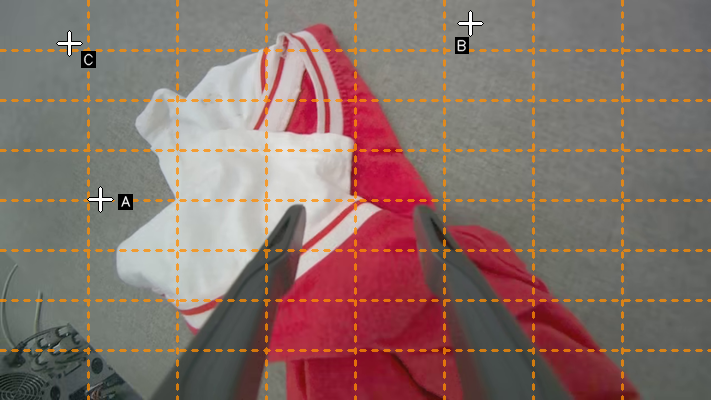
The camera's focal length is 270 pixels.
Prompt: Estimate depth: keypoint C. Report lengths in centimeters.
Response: 25 centimetres.

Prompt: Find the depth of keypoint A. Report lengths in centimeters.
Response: 21 centimetres.

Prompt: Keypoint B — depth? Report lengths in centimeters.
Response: 18 centimetres.

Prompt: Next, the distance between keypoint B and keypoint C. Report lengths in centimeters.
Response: 38 centimetres.

